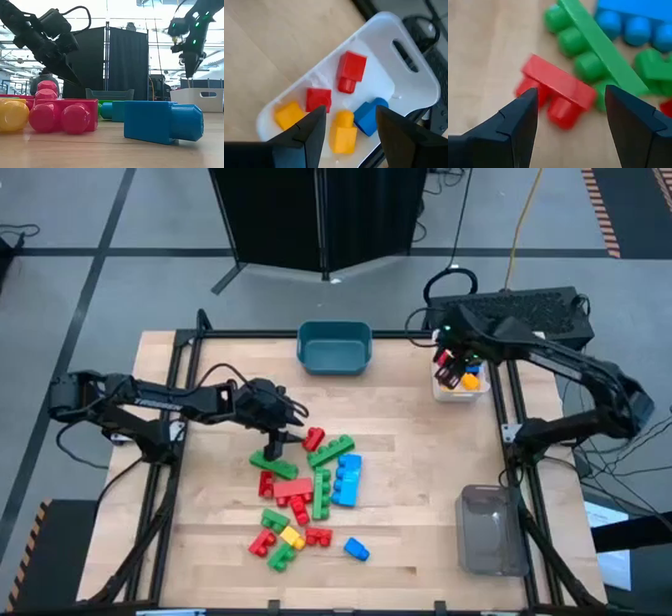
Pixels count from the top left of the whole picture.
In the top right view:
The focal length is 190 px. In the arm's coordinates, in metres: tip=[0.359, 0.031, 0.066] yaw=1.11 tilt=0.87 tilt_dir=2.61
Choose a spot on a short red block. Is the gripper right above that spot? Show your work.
Short red block: at (558, 90)
Spot straight below the gripper: (560, 118)
Offset right in the picture ≈ -0.002 m
Offset up in the picture ≈ 0.019 m
Picture right, in the arm's axes = (cos(yaw), sin(yaw)) = (cos(1.11), sin(1.11)) = (0.445, 0.896)
Picture up, in the arm's axes = (-sin(yaw), cos(yaw)) = (-0.896, 0.445)
Move = offset right × picture right + offset up × picture up = -0.002 × (0.445, 0.896) + 0.019 × (-0.896, 0.445) = (-0.018, 0.007) m
Goal = tip + move = (0.359, 0.031) + (-0.018, 0.007) = (0.341, 0.038) m
Length of the move = √((-0.018)² + 0.007²) = 0.019 m
Lined up (within 0.02 m)? 0.019 < 0.02, so yes
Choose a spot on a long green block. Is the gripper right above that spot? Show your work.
Long green block: at (594, 50)
Spot straight below the gripper: (560, 118)
Offset right in the picture ≈ 0.031 m
Offset up in the picture ≈ 0.058 m
Picture right, in the arm's axes = (cos(yaw), sin(yaw)) = (cos(1.11), sin(1.11)) = (0.445, 0.896)
Picture up, in the arm's axes = (-sin(yaw), cos(yaw)) = (-0.896, 0.445)
Move = offset right × picture right + offset up × picture up = 0.031 × (0.445, 0.896) + 0.058 × (-0.896, 0.445) = (-0.038, 0.054) m
Goal = tip + move = (0.359, 0.031) + (-0.038, 0.054) = (0.321, 0.085) m
Length of the move = √((-0.038)² + 0.054²) = 0.066 m
Lined up (within 0.02 m)? 0.066 ≥ 0.02, so no
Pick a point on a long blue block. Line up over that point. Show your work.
Long blue block: at (657, 12)
Spot straight below the gripper: (560, 118)
Offset right in the picture ≈ 0.103 m
Offset up in the picture ≈ 0.108 m
Picture right, in the arm's axes = (cos(yaw), sin(yaw)) = (cos(1.11), sin(1.11)) = (0.445, 0.896)
Picture up, in the arm's axes = (-sin(yaw), cos(yaw)) = (-0.896, 0.445)
Move = offset right × picture right + offset up × picture up = 0.103 × (0.445, 0.896) + 0.108 × (-0.896, 0.445) = (-0.051, 0.140) m
Goal = tip + move = (0.359, 0.031) + (-0.051, 0.140) = (0.308, 0.171) m
Length of the move = √((-0.051)² + 0.140²) = 0.149 m
Lined up to begin with (within 0.02 m)? 0.149 ≥ 0.02, so no
